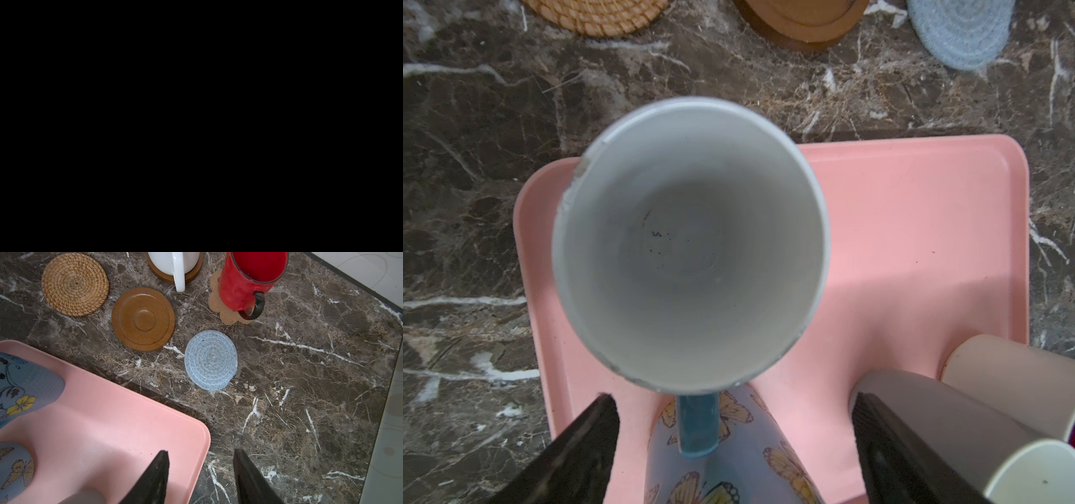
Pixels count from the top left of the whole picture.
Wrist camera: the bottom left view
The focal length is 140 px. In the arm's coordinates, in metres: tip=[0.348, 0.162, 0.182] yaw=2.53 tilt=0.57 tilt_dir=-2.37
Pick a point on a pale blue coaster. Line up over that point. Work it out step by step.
Pale blue coaster: pixel (211, 360)
Going straight down, the gripper lands at: (190, 416)
Error right in the picture ≈ 0.040 m
Error up in the picture ≈ 0.096 m
Picture right, in the arm's axes = (cos(yaw), sin(yaw)) = (cos(2.53), sin(2.53)) = (-0.819, 0.574)
Picture up, in the arm's axes = (-sin(yaw), cos(yaw)) = (-0.574, -0.819)
Move = error right × picture right + error up × picture up = 0.040 × (-0.819, 0.574) + 0.096 × (-0.574, -0.819) = (-0.088, -0.056) m
Target = tip + move = (0.348, 0.162) + (-0.088, -0.056) = (0.260, 0.106) m
Distance to move = √((-0.088)² + (-0.056)²) = 0.104 m
Lined up before the move (within 0.02 m)? 0.104 ≥ 0.02, so no
